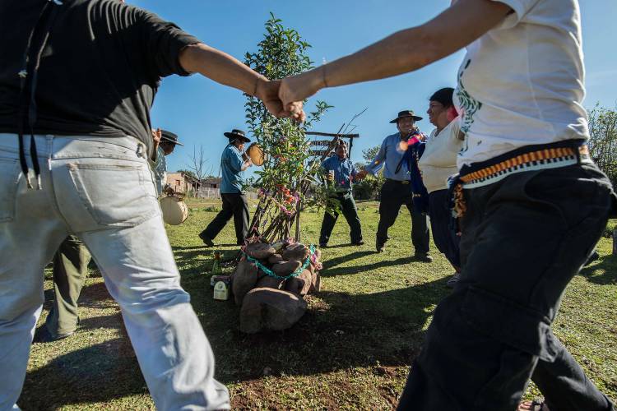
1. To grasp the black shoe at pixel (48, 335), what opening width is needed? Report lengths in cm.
9.9 cm
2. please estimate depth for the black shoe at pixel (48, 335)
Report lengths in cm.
272.4 cm
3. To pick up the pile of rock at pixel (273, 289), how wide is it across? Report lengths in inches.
31.6 in
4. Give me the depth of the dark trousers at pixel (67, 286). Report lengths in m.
2.822 m
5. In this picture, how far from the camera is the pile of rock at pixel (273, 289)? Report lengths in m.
2.873 m
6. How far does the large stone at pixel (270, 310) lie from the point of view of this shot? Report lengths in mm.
2710 mm
